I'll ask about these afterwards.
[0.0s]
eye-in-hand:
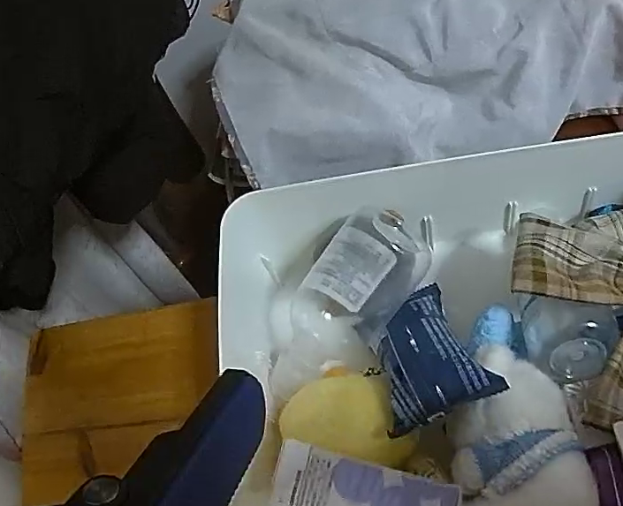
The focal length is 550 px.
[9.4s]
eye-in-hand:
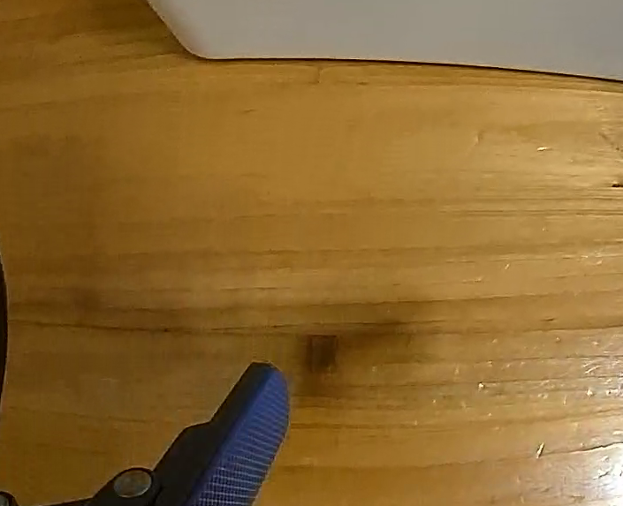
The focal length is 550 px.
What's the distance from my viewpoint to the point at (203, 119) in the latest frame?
The camera is 0.211 m from the point at (203, 119) in the latest frame.
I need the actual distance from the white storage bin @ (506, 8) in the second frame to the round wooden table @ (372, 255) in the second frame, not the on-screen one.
They're about 0.098 m apart.
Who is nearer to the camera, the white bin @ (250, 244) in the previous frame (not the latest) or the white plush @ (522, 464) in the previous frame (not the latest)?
Pretty sure it's the white plush.
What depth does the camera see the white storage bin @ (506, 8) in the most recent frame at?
The camera is 0.161 m from the white storage bin @ (506, 8) in the most recent frame.
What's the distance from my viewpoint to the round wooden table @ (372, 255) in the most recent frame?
Roughly 0.194 m from the viewpoint.
